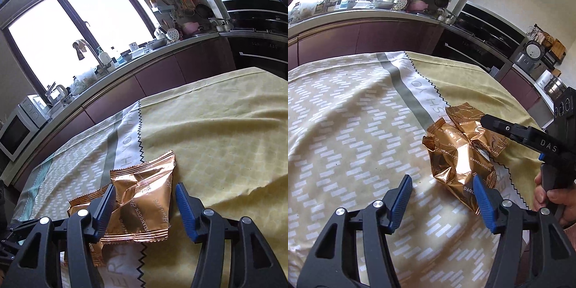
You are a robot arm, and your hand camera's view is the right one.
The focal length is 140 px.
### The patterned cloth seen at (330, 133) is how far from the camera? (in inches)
I'd estimate 4 in.

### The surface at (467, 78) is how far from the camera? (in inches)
I'd estimate 13 in.

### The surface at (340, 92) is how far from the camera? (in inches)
I'd estimate 6 in.

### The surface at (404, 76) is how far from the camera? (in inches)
I'd estimate 8 in.

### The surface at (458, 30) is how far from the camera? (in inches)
I'd estimate 41 in.

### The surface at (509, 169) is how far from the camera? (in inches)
I'd estimate 7 in.

